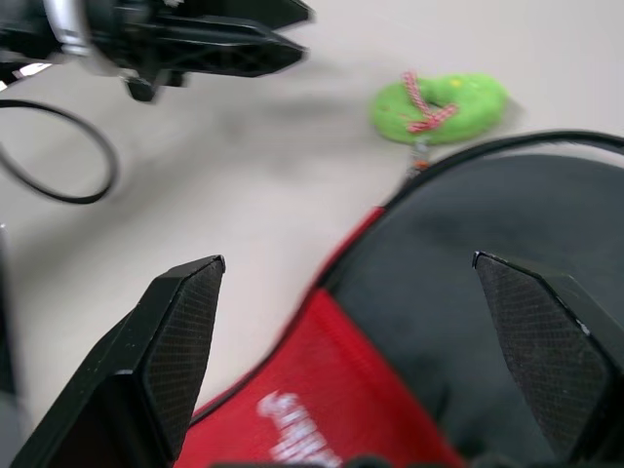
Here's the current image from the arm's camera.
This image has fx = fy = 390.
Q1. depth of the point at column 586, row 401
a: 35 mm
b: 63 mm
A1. b

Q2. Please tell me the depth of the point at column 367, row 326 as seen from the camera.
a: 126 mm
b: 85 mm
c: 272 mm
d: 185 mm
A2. d

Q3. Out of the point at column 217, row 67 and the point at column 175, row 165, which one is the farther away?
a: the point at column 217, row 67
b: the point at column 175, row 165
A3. b

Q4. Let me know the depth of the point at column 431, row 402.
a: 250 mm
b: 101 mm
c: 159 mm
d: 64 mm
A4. c

